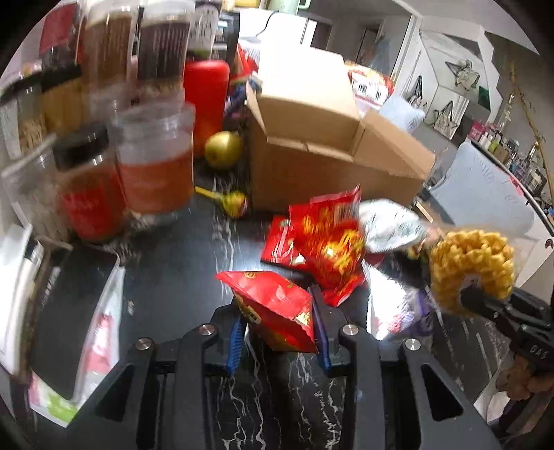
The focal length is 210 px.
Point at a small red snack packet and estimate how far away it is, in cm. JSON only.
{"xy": [276, 306], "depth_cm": 9.1}
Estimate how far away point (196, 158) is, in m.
0.302
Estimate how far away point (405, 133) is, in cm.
28.5
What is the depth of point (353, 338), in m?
0.072
